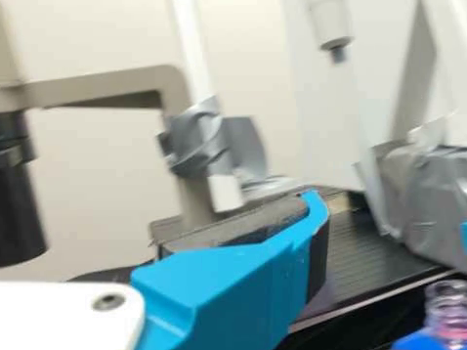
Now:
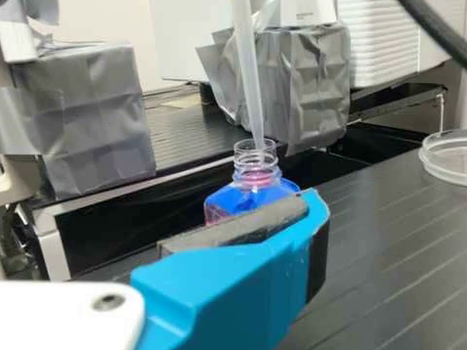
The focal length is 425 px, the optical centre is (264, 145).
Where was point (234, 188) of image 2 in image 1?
[428, 337]
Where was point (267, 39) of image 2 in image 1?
[440, 163]
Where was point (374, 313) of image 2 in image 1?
out of view
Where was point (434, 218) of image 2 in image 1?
out of view
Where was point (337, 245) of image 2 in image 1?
out of view
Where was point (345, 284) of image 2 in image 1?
out of view
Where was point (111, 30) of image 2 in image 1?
hidden
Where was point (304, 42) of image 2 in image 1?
out of view
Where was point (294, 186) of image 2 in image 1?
out of view
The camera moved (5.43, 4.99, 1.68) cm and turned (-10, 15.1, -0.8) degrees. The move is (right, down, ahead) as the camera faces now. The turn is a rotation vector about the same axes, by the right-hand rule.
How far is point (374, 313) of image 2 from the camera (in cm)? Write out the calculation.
Same point in image 1: out of view, so can't triangulate
Depth by eye ≈ 19.4 cm
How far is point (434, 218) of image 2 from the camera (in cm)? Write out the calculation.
Same point in image 1: out of view, so can't triangulate
Depth by eye ≈ 27.3 cm
